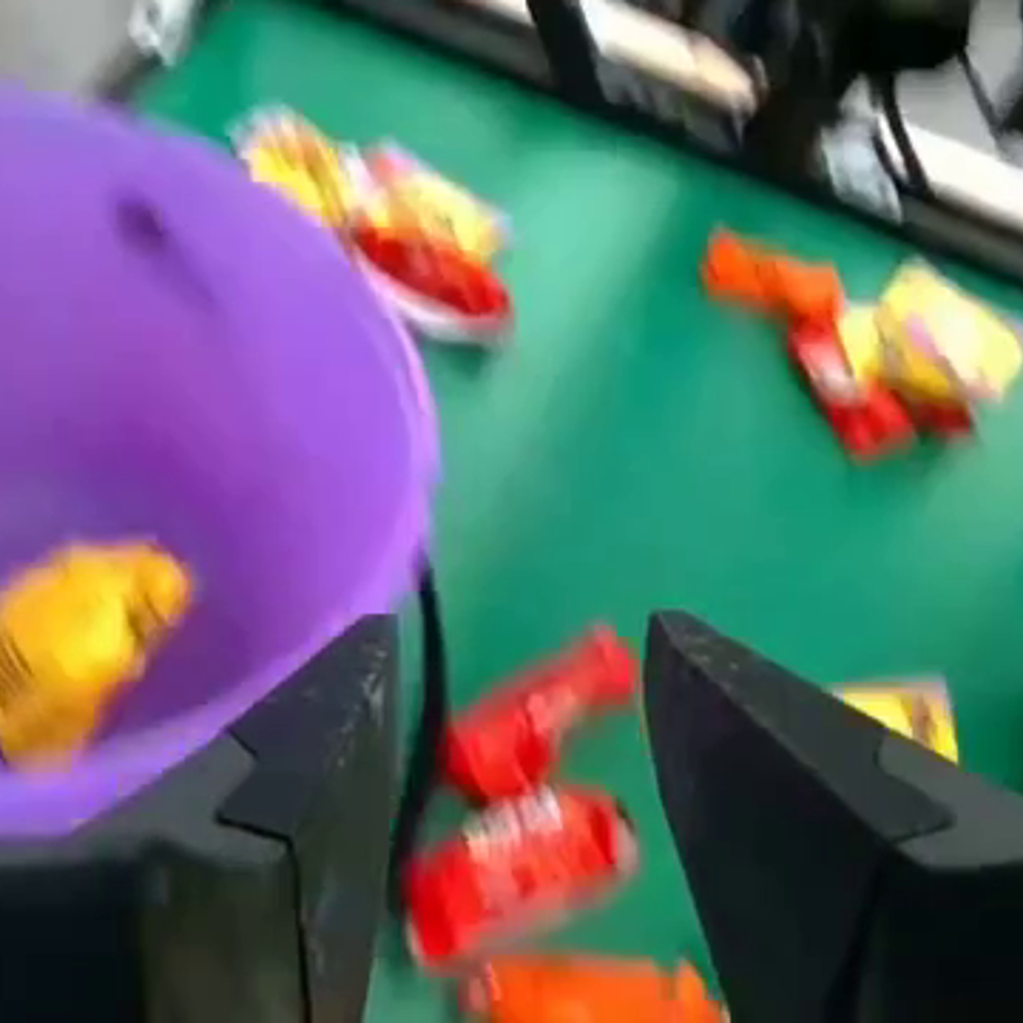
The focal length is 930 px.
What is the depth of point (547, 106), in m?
0.578
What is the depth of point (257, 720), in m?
0.077
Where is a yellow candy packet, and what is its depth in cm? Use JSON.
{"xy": [66, 629], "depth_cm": 25.1}
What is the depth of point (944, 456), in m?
0.477
